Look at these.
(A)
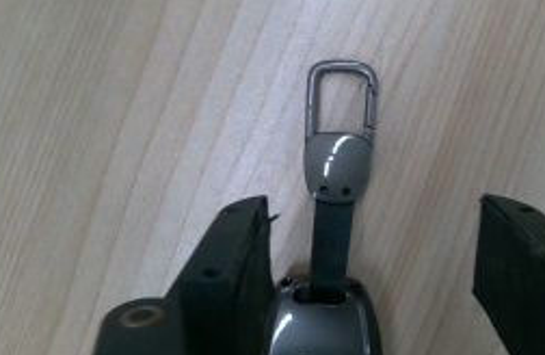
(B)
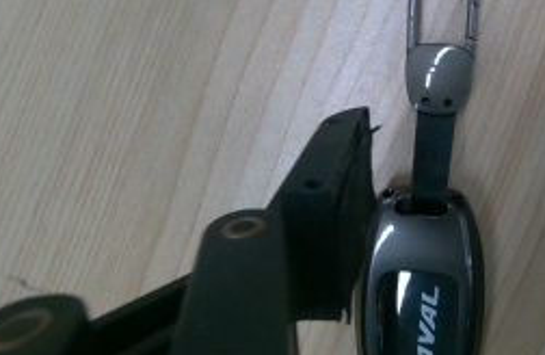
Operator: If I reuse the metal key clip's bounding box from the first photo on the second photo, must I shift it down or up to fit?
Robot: up
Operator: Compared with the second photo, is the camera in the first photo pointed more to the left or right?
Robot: right
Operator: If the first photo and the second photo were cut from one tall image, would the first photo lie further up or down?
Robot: up
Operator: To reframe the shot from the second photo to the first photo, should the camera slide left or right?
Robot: right
